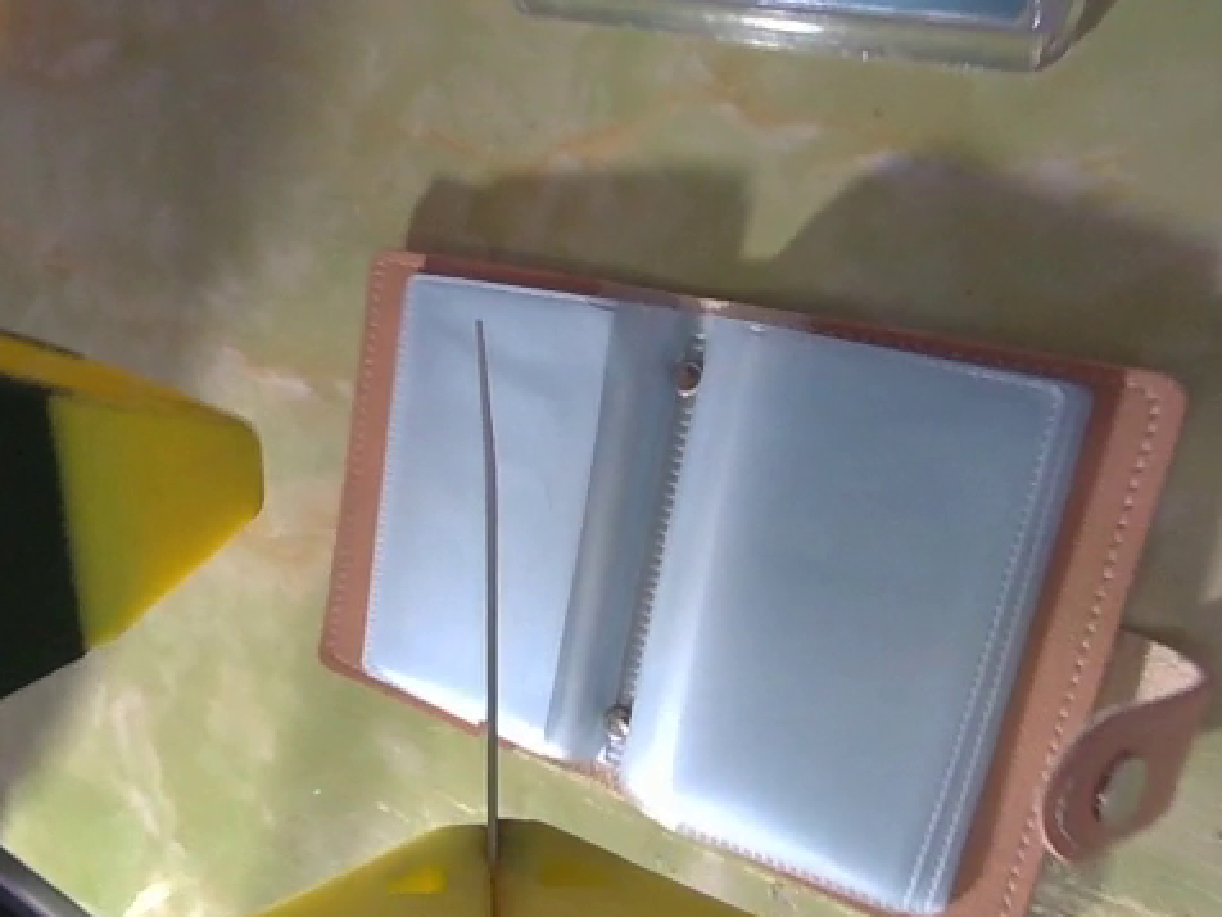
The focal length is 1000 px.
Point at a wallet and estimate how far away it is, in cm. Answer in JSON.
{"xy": [817, 558], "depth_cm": 17.5}
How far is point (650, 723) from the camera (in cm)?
19.6
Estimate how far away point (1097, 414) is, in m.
0.155
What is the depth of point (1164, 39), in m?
0.150
